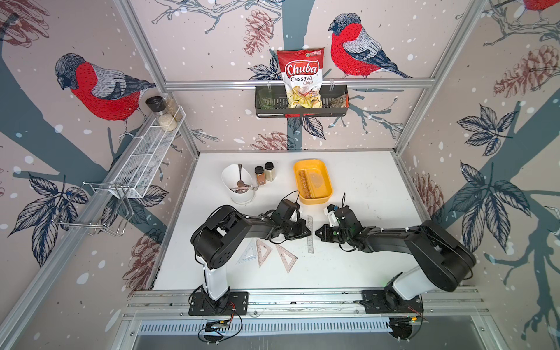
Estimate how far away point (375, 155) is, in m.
1.213
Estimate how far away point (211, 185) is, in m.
1.074
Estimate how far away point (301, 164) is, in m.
1.089
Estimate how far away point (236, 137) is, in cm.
121.5
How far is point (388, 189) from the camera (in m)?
1.054
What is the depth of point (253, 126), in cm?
116.2
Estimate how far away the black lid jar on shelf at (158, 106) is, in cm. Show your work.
Edge pixels: (151, 97), (165, 115)
Actual size ≈ 8.4 cm
Size in the image = √((165 - 151)² + (115 - 97)²) = 23 px
Focal length ≈ 210 px
Depth = focal length · actual size / size in the image = 210 · 8.4 / 23 = 76.7 cm
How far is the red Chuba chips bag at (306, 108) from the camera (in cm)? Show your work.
Edge pixels: (289, 109), (322, 106)
Actual size ≈ 14.3 cm
Size in the image = √((322 - 289)² + (109 - 106)²) = 33 px
Depth = focal length · actual size / size in the image = 210 · 14.3 / 33 = 91.0 cm
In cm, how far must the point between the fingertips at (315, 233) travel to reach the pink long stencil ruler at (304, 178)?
29.4
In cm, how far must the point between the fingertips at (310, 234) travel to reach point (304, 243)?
4.5
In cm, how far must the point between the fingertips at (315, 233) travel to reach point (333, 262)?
12.9
